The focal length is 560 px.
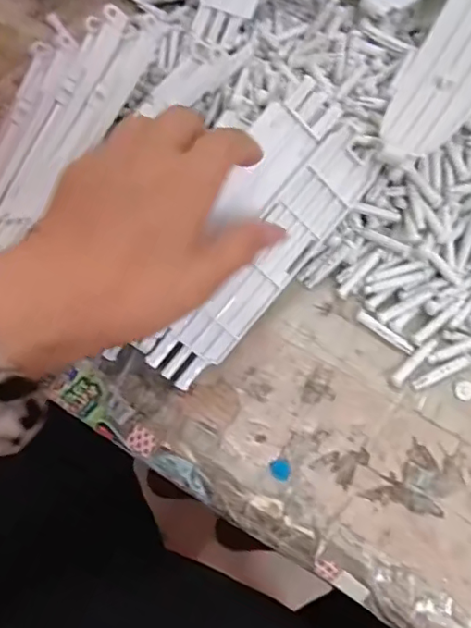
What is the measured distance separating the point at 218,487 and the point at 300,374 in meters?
0.081

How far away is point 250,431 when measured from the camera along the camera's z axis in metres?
0.323

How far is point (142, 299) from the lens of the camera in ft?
0.762

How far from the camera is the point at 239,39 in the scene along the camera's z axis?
1.259ft

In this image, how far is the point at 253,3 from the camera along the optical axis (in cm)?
38.8

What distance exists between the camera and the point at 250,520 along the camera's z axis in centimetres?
31.0

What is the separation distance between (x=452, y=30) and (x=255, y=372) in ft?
0.804

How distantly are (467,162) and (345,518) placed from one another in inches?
8.82

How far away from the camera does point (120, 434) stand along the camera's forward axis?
32.6cm

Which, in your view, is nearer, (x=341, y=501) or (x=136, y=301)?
(x=136, y=301)

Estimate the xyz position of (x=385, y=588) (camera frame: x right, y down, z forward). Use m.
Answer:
(0.079, 0.145, 0.294)

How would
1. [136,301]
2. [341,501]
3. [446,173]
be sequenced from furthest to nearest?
1. [446,173]
2. [341,501]
3. [136,301]

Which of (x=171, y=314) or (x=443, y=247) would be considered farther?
(x=443, y=247)

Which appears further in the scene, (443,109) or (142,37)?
(142,37)

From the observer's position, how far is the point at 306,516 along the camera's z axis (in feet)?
1.006

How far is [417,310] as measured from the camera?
34.2 centimetres

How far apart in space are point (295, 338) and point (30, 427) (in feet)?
0.524

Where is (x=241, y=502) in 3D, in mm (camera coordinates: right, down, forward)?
(3, 105, 312)

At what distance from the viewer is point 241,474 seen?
0.315 metres

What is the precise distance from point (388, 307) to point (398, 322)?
0.037 ft

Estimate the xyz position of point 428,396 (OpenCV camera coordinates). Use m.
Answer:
(0.115, 0.049, 0.330)

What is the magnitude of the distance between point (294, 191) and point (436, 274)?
0.104 m

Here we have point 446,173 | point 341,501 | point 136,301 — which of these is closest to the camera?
point 136,301
